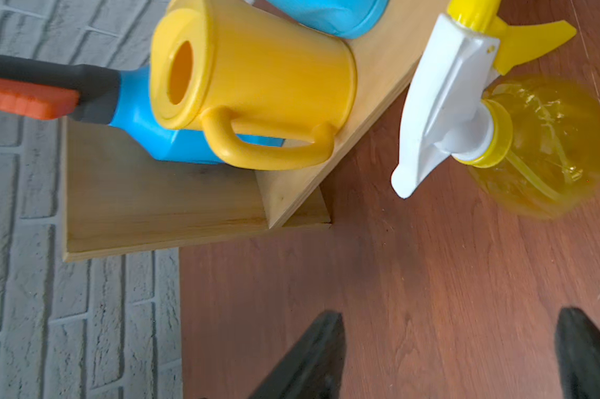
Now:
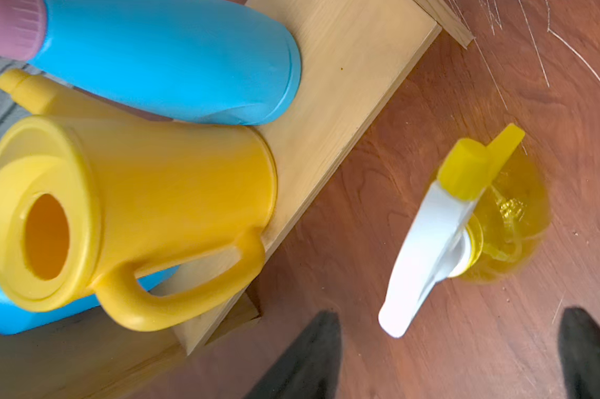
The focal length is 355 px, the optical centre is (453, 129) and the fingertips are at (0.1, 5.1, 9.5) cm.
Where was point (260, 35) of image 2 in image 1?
out of view
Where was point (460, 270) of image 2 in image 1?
[479, 159]
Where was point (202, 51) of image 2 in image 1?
out of view
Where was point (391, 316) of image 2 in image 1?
[398, 171]
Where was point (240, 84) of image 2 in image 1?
out of view
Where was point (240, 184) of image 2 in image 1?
[324, 80]
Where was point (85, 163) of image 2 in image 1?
[210, 16]
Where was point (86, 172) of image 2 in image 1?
[209, 23]
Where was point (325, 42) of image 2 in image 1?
out of view
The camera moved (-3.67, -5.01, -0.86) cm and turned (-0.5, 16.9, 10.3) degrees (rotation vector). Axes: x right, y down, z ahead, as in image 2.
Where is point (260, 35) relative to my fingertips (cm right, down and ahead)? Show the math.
Match in image 1: out of view, so can't triangulate
Estimated depth ≈ 24.7 cm
Right of the camera ≈ -13.4 cm
Down from the camera ≈ -6.1 cm
From the fingertips = (right, down, depth) - fingertips = (-13.4, -6.1, 24.7) - (0.1, 5.1, 9.5) = (-13.5, -11.2, 15.2) cm
Between the fingers? no
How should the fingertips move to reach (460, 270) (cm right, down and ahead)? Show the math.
Match in image 1: (479, 159)
Lens distortion: small
Corrected for the turn = (479, 159) rotated by (0.5, -16.9, -10.3) degrees = (378, 161)
Shift in y = 161 - 270 = -109 px
Pixels from centre = 161 - 129 = 32 px
Depth = (focal length · move down - pixels from centre · move ahead) / shift = (355 · (-5.01) - 32 · (-0.86)) / (-109) = (-1778.55 - (-27.52)) / (-109) = -1751.03 / (-109) = 16.1 cm
Right of the camera ≈ 0.3 cm
Down from the camera ≈ 6.0 cm
From the fingertips = (right, down, depth) - fingertips = (0.3, 6.0, 16.1) - (0.1, 5.1, 9.5) = (0.2, 0.9, 6.6) cm
Between the fingers? no
